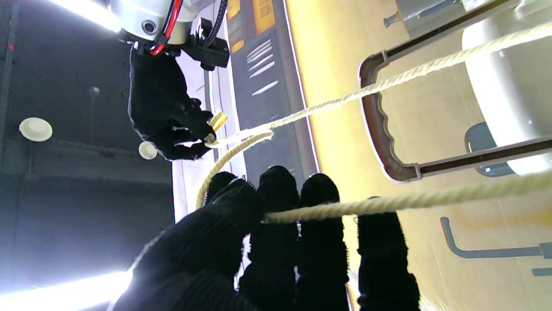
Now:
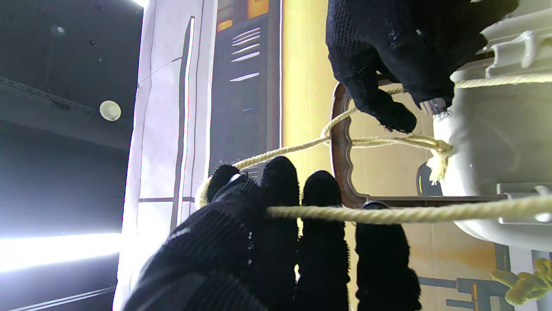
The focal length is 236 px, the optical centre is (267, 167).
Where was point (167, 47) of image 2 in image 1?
[189, 80]
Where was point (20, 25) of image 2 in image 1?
[64, 93]
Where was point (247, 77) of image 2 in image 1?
[267, 87]
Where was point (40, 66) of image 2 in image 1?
[85, 124]
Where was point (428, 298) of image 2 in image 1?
[510, 272]
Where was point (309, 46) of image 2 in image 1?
[321, 43]
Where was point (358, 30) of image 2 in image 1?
moved
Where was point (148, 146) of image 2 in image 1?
[189, 172]
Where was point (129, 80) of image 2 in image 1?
hidden
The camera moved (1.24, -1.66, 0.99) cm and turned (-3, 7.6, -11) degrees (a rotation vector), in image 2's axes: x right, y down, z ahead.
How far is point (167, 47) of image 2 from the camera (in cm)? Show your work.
In image 1: (189, 80)
Lens distortion: small
Corrected for the turn = (189, 80) rotated by (3, -7.6, 11) degrees = (171, 43)
Shift in x = 171 − 167 = 4 px, too small to triangulate
Depth by eye ≈ 71.0 cm
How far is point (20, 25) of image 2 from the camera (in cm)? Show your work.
In image 1: (64, 93)
Lens distortion: too large to triangulate
Depth by eye ≈ 141.9 cm
